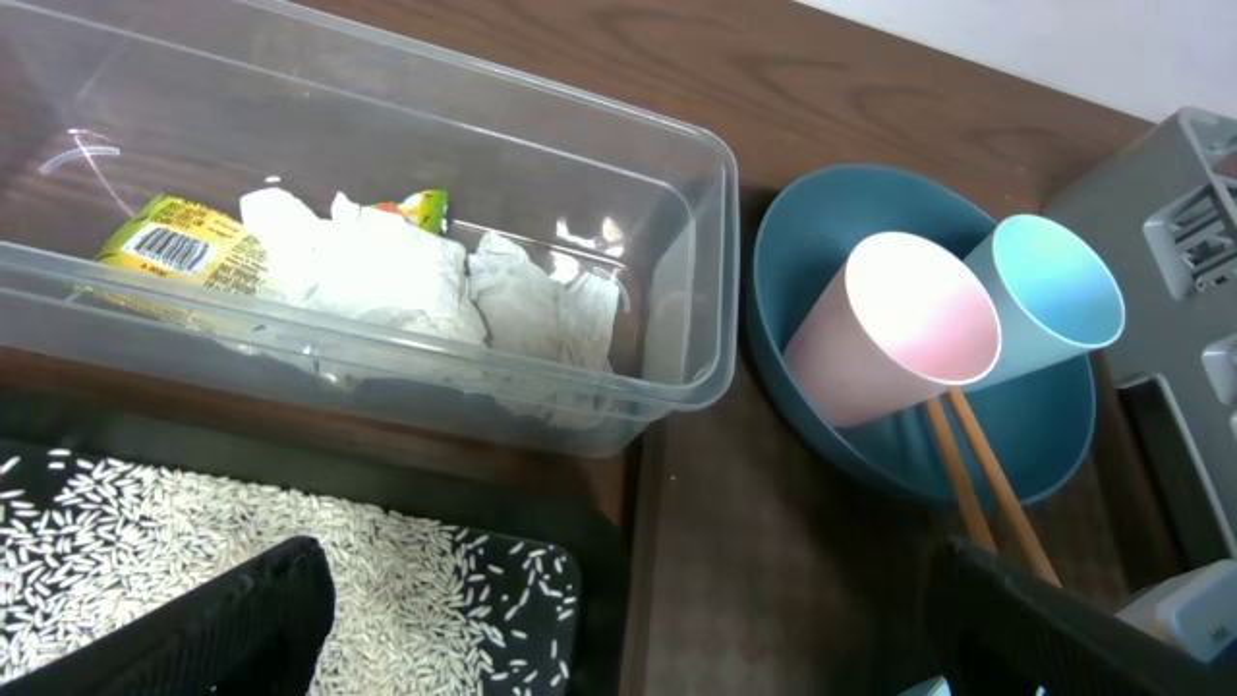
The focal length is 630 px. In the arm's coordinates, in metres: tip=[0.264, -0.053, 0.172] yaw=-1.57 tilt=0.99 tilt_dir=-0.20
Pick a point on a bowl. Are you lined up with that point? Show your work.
Bowl: at (853, 202)
Where the gripper would land if it went straight down: (490, 643)
Error right in the image ≈ 0.187 m
Error up in the image ≈ 0.244 m
Image right, in the arm's axes = (cos(yaw), sin(yaw)) = (cos(-1.57), sin(-1.57)) = (0.001, -1.000)
Image up, in the arm's axes = (-sin(yaw), cos(yaw)) = (1.000, 0.001)
Move = error right * image right + error up * image up = 0.187 * (0.001, -1.000) + 0.244 * (1.000, 0.001) = (0.244, -0.187) m
New position = tip + move = (0.264, -0.053) + (0.244, -0.187) = (0.508, -0.240) m
Length of the move = sqrt(0.244^2 + (-0.187)^2) = 0.307 m
Lined up (within 0.02 m)? 0.307 >= 0.02, so no
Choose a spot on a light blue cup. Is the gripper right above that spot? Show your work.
Light blue cup: at (1046, 277)
Where the gripper would land if it went straight down: (490, 643)
Error right in the image ≈ 0.267 m
Error up in the image ≈ 0.179 m
Image right, in the arm's axes = (cos(yaw), sin(yaw)) = (cos(-1.57), sin(-1.57)) = (0.001, -1.000)
Image up, in the arm's axes = (-sin(yaw), cos(yaw)) = (1.000, 0.001)
Move = error right * image right + error up * image up = 0.267 * (0.001, -1.000) + 0.179 * (1.000, 0.001) = (0.179, -0.267) m
New position = tip + move = (0.264, -0.053) + (0.179, -0.267) = (0.443, -0.320) m
Length of the move = sqrt(0.179^2 + (-0.267)^2) = 0.321 m
Lined up (within 0.02 m)? 0.321 >= 0.02, so no
